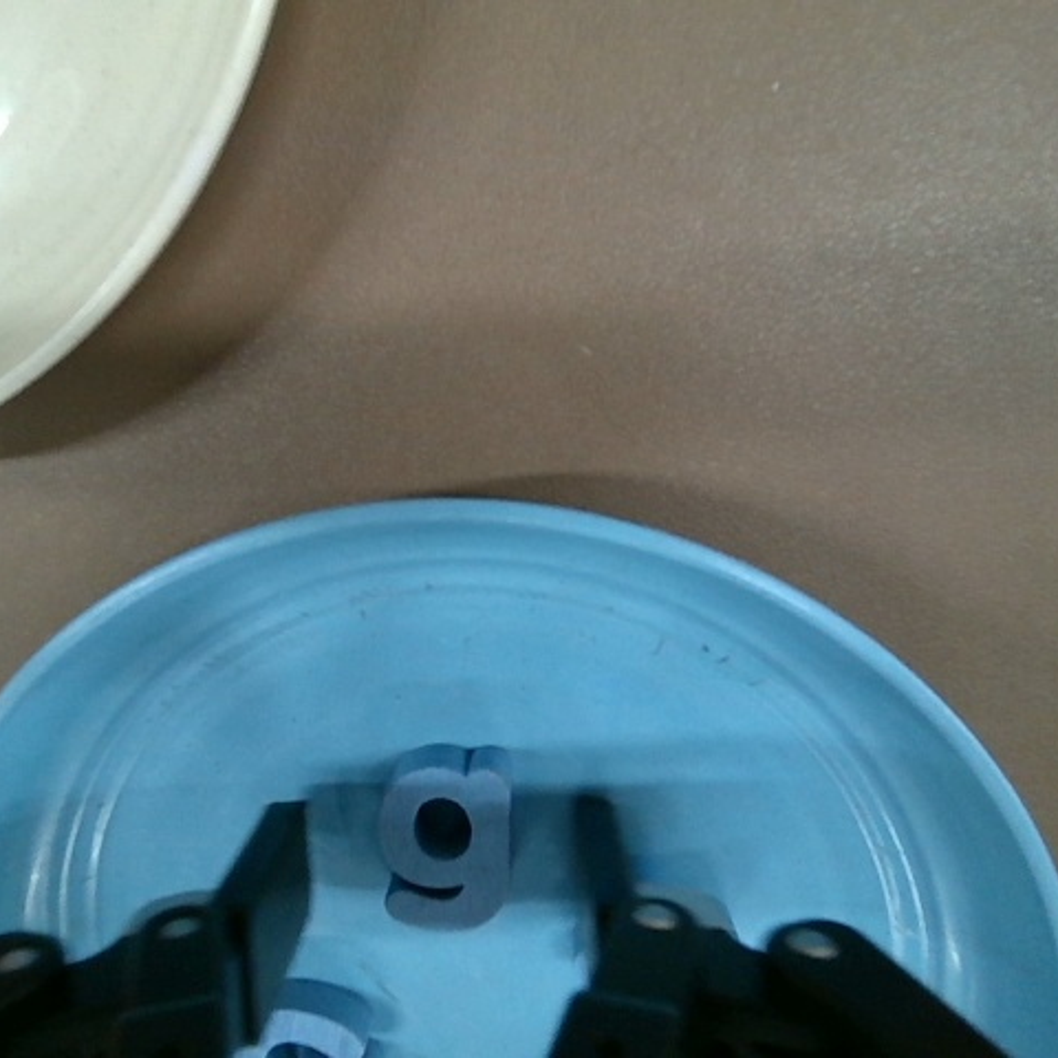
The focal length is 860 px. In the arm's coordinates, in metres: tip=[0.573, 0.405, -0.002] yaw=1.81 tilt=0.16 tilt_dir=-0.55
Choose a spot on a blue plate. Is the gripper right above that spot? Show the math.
Blue plate: pixel (790, 776)
Spot straight below the gripper: (437, 843)
Offset right in the image ≈ 0.063 m
Offset up in the image ≈ 0.020 m
Image right, in the arm's axes = (cos(yaw), sin(yaw)) = (cos(1.81), sin(1.81)) = (-0.237, 0.972)
Image up, in the arm's axes = (-sin(yaw), cos(yaw)) = (-0.972, -0.237)
Move = offset right * image right + offset up * image up = 0.063 * (-0.237, 0.972) + 0.020 * (-0.972, -0.237) = (-0.034, 0.056) m
New position = tip + move = (0.573, 0.405) + (-0.034, 0.056) = (0.539, 0.461) m
Distance to move = sqrt((-0.034)^2 + 0.056^2) = 0.066 m
Lined up (within 0.02 m)? 0.066 >= 0.02, so no
